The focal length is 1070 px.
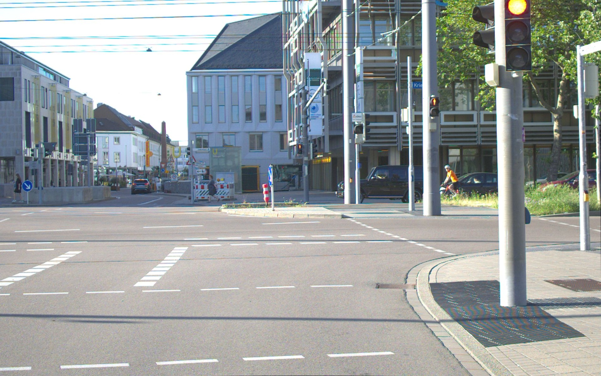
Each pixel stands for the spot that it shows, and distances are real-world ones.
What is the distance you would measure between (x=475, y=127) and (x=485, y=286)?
176 feet

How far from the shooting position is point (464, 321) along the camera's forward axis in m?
10.6

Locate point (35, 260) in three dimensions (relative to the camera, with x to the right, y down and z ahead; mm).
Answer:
(-4357, 1253, 17765)

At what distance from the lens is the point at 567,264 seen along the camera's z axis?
52.6 ft

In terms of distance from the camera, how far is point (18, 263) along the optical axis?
17249 mm

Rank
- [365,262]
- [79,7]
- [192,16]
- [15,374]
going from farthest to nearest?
[192,16]
[79,7]
[365,262]
[15,374]

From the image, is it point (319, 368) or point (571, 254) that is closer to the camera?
point (319, 368)

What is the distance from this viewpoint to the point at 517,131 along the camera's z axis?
67.5 m

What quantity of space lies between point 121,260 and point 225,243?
361 centimetres

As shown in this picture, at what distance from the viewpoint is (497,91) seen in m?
73.1

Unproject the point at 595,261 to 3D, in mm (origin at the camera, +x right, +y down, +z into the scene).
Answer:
(4573, 1187, 16525)

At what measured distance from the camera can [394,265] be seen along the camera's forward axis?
53.8 feet

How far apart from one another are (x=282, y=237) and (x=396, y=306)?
1122 cm

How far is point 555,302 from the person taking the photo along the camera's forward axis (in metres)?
11.7

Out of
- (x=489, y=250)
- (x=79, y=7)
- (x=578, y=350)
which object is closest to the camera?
(x=578, y=350)

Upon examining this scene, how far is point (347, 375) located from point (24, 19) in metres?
30.9

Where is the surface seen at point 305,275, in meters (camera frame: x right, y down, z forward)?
(0.09, 1.27, 14.95)

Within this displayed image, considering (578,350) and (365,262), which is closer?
(578,350)

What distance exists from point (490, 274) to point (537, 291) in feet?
6.23

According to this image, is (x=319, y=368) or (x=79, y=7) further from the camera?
(x=79, y=7)

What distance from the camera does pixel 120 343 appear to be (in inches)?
367

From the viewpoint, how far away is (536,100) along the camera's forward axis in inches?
2678

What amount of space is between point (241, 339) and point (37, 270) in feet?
23.7
